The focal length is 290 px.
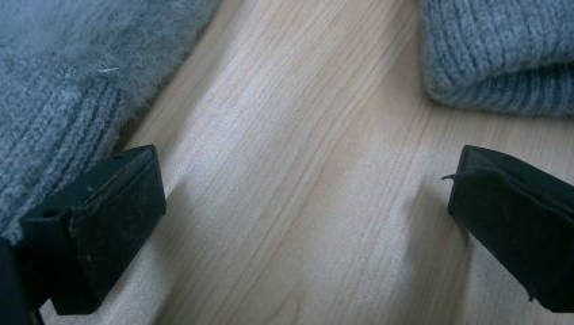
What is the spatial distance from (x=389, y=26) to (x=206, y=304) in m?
0.129

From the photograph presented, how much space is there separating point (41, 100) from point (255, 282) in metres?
0.090

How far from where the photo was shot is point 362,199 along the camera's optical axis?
3.91 inches

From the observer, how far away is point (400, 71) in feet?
0.389

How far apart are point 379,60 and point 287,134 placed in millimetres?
51

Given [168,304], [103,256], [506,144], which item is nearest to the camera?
[103,256]

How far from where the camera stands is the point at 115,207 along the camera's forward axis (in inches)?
2.56

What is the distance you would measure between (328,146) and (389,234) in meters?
0.036

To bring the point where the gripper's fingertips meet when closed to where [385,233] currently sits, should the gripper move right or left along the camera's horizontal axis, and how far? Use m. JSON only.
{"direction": "right", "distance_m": 0.022}

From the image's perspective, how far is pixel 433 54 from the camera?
0.108 meters

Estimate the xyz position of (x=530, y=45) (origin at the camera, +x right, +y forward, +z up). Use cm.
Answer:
(7.8, 9.4, 3.8)

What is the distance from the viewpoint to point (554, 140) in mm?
109

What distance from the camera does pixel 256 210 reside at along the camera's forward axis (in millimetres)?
97

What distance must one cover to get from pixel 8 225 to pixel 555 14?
0.173m

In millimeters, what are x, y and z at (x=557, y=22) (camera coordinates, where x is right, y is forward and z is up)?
(86, 93, 45)

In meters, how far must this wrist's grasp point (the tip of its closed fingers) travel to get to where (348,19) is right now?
0.069

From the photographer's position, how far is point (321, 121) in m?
0.110

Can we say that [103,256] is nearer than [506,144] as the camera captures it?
Yes

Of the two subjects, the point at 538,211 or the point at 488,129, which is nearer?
the point at 538,211

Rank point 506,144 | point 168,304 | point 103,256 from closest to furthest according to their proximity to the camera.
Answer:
1. point 103,256
2. point 168,304
3. point 506,144

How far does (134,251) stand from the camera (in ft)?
0.235

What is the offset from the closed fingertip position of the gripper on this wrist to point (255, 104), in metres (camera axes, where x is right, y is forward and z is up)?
(-0.022, 0.000, 0.024)

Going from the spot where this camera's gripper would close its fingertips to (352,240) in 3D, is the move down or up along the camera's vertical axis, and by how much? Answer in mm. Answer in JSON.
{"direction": "down", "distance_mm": 23}

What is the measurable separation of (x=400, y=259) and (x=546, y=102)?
7.9cm

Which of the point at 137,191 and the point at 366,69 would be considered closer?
the point at 137,191

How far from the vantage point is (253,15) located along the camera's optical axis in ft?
0.423

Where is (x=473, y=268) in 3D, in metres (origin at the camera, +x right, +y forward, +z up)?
(0.059, 0.092, -0.033)
